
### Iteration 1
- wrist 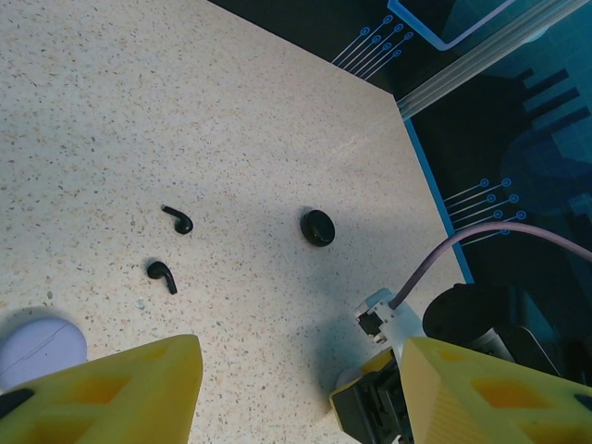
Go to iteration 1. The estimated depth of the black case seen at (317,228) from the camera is 45.0 centimetres.

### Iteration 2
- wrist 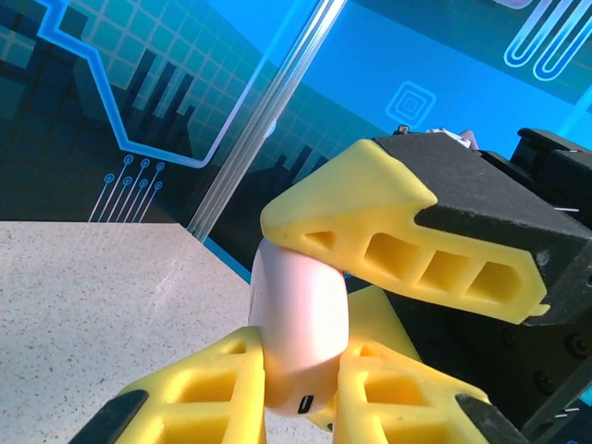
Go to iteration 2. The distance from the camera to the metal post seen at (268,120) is 79.0 centimetres.
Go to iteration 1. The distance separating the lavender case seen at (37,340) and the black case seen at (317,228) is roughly 30.3 centimetres.
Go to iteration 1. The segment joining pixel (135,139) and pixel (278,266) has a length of 19.9 centimetres.
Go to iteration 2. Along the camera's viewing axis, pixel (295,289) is 8.1 centimetres out.
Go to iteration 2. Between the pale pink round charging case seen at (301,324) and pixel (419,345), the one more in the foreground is the pale pink round charging case seen at (301,324).
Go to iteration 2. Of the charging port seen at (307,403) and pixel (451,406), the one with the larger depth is the charging port seen at (307,403).
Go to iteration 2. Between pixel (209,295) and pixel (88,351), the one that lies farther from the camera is pixel (209,295).
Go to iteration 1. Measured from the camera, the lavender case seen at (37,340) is 22.3 centimetres away.
